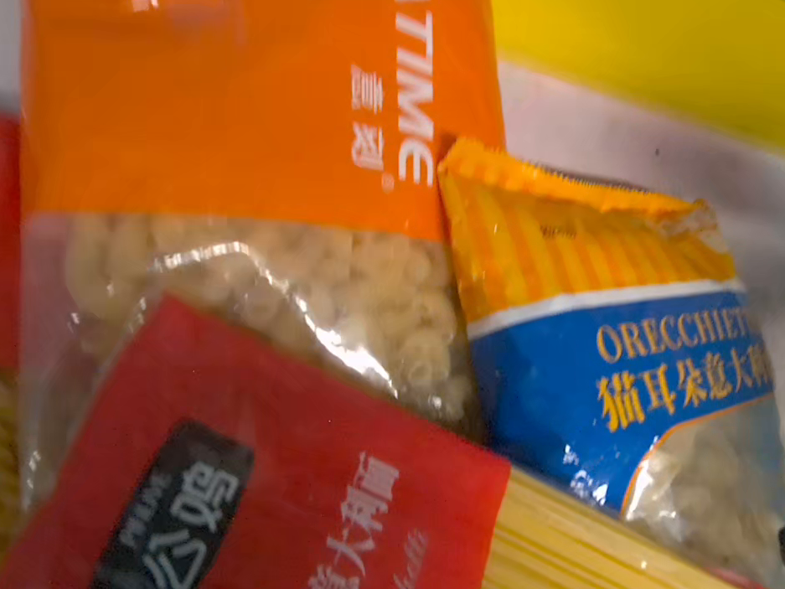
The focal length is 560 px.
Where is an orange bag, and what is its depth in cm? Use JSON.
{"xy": [259, 77], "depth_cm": 15.6}
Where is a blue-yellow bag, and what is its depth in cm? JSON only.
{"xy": [616, 349], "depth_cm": 19.2}
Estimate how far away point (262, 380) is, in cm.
14.4
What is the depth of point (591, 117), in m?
0.31
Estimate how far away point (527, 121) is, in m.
0.29
